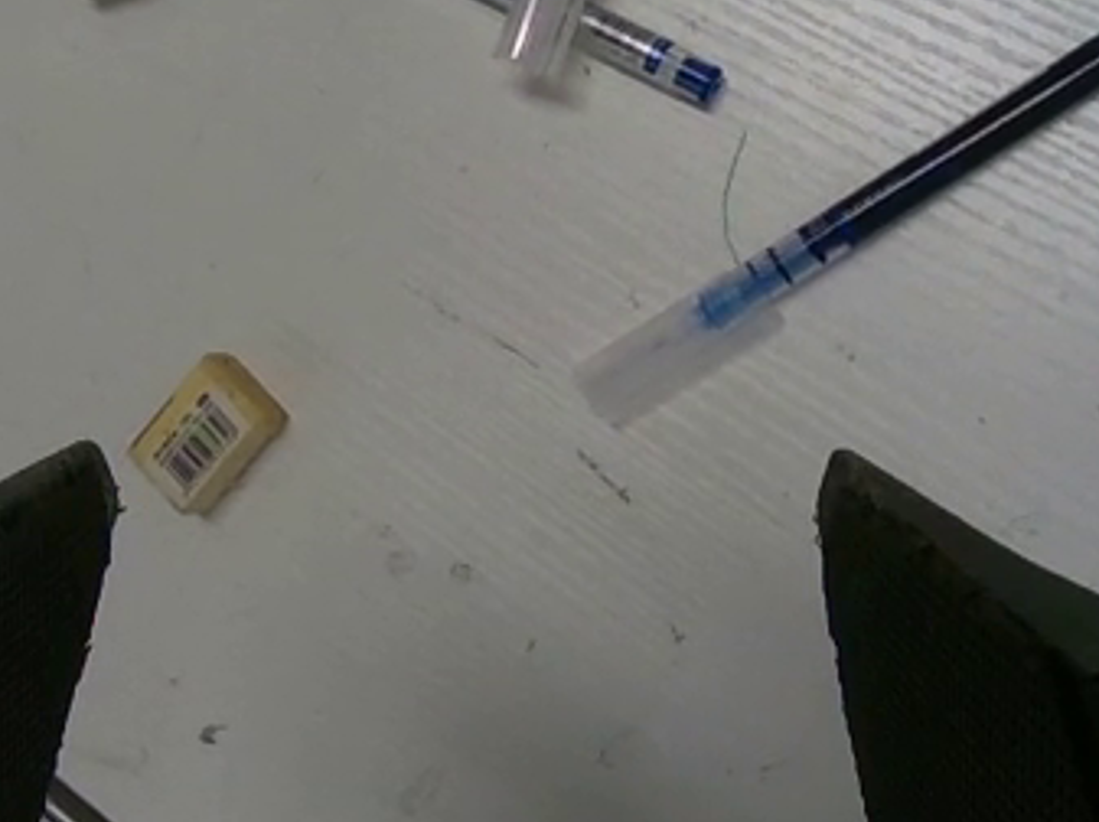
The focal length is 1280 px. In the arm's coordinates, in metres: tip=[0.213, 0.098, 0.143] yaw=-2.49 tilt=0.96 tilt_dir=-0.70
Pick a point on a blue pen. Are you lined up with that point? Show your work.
Blue pen: pixel (722, 314)
Going straight down, the gripper lands at: (674, 435)
Error right in the image ≈ 0.011 m
Error up in the image ≈ 0.026 m
Image right, in the arm's axes = (cos(yaw), sin(yaw)) = (cos(-2.49), sin(-2.49)) = (-0.795, -0.606)
Image up, in the arm's axes = (-sin(yaw), cos(yaw)) = (0.606, -0.795)
Move = error right · image right + error up · image up = 0.011 · (-0.795, -0.606) + 0.026 · (0.606, -0.795) = (0.007, -0.027) m
New position = tip + move = (0.213, 0.098) + (0.007, -0.027) = (0.220, 0.071) m
Length of the move = √(0.007² + (-0.027)²) = 0.028 m
Lined up (within 0.02 m)? 0.028 ≥ 0.02, so no
